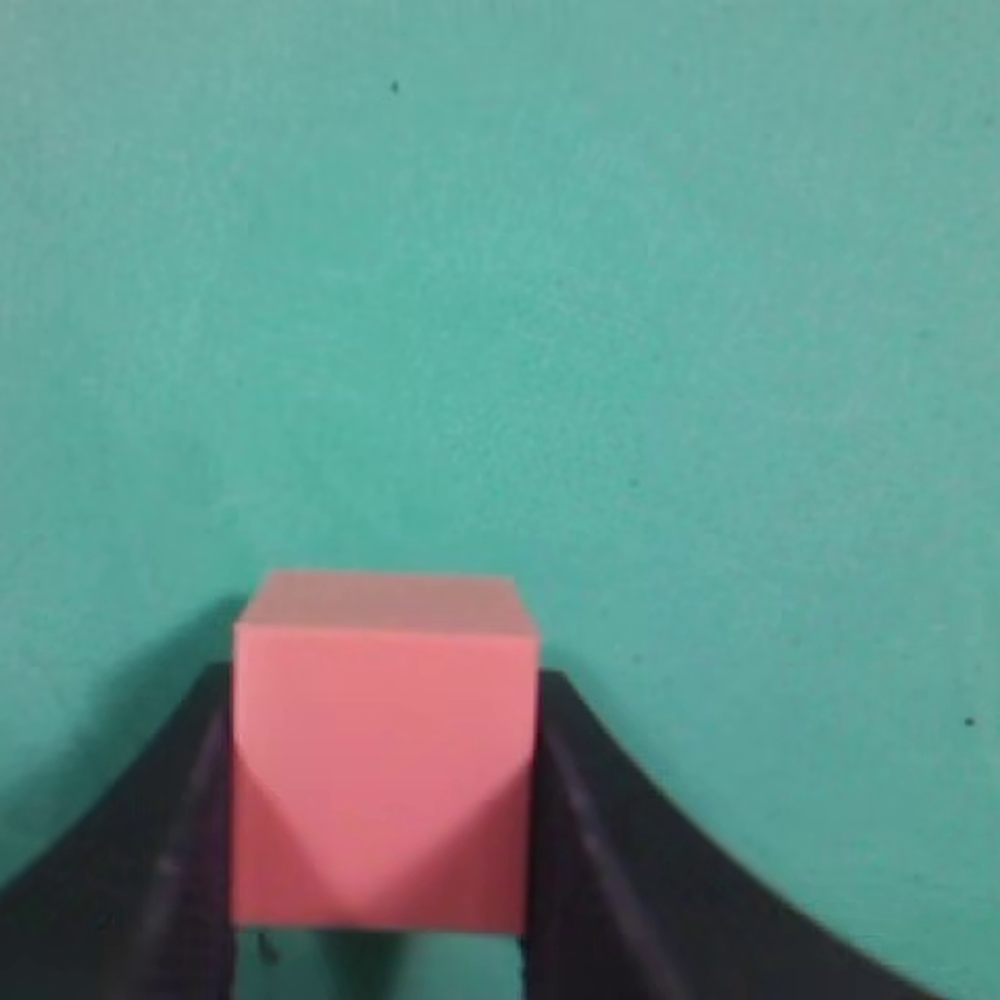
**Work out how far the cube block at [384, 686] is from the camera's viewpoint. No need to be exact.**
It's 100 mm away.

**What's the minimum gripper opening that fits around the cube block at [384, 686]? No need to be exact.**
29 mm, roughly.

